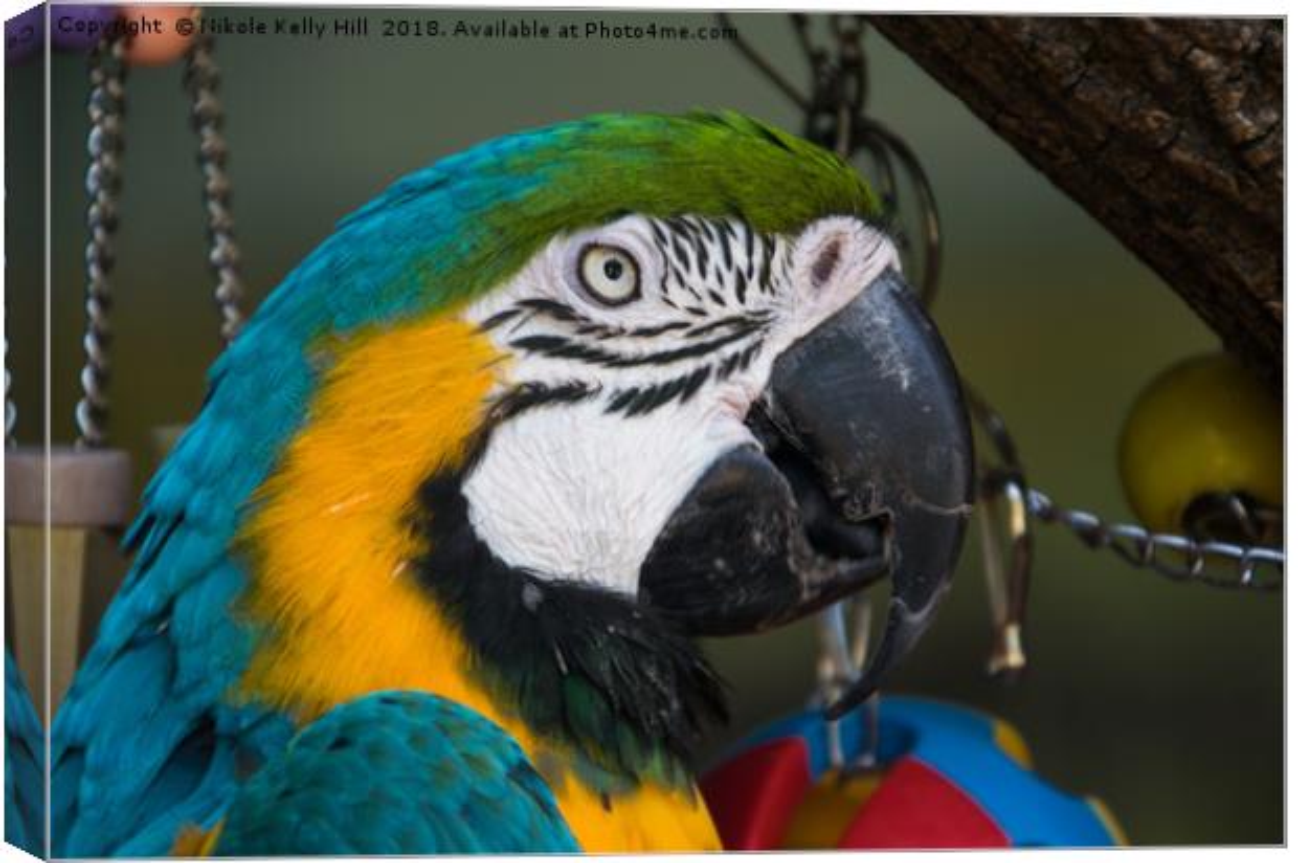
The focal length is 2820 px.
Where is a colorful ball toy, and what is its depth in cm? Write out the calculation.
Location: (899, 790)
Opposite edges: (706, 778), (1104, 807)
Span in pixels = √((1104 - 706)² + (807 - 778)²) = 399 px
Actual span ≈ 11.0 cm
Distance from the camera = focal length · actual span / span in pixels = 2820 · 11.0 / 399 = 77.7 cm
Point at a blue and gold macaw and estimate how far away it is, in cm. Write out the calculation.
Location: (516, 503)
Opposite edges: (57, 836), (892, 246)
Span in pixels = √((892 - 57)² + (836 - 246)²) = 1022 px
Actual span ≈ 24.5 cm
Distance from the camera = focal length · actual span / span in pixels = 2820 · 24.5 / 1022 = 67.6 cm
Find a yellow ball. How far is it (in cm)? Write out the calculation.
Location: (1200, 440)
Opposite edges: (1127, 495), (1269, 392)
Span in pixels = √((1269 - 1127)² + (495 - 392)²) = 175 px
Actual span ≈ 4.9 cm
Distance from the camera = focal length · actual span / span in pixels = 2820 · 4.9 / 175 = 79.0 cm
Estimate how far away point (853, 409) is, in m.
0.678
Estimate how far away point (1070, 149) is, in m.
0.736
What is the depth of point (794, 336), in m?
0.683
